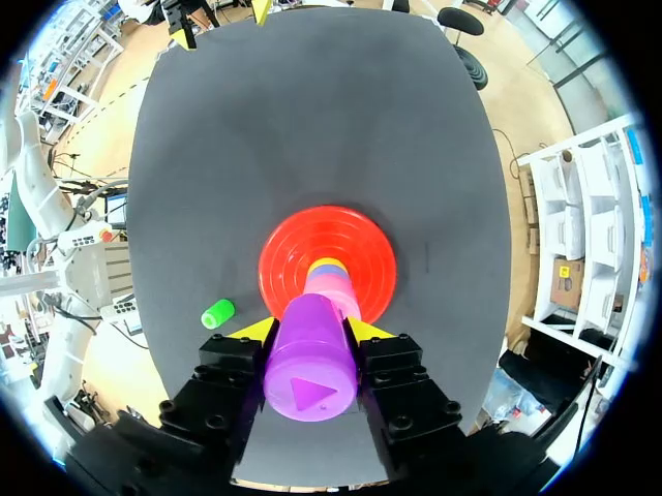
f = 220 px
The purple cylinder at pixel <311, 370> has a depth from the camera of 0.068 m.
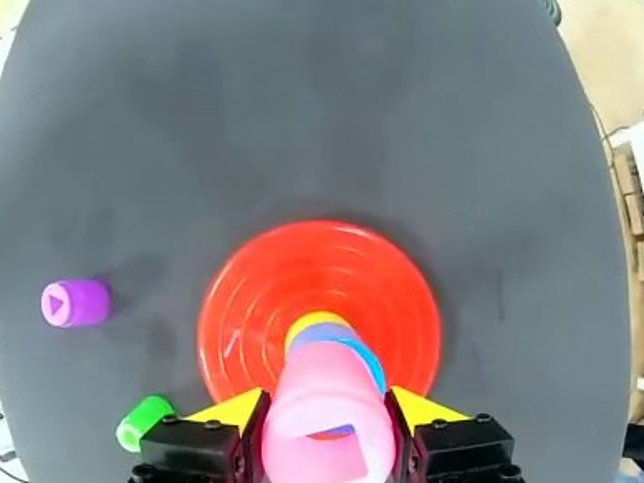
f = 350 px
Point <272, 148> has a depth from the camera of 0.259 m.
